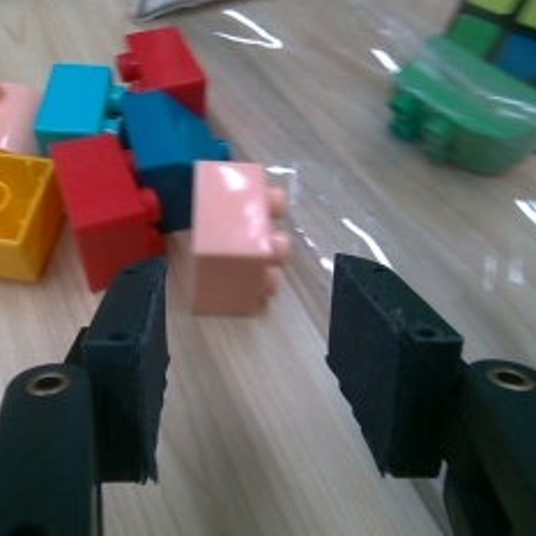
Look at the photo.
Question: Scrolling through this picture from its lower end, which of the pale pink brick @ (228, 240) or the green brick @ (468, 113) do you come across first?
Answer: the pale pink brick

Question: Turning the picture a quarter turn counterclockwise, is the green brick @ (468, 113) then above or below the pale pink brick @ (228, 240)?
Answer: above

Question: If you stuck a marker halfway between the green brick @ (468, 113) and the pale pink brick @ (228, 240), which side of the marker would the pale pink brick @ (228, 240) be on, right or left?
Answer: left

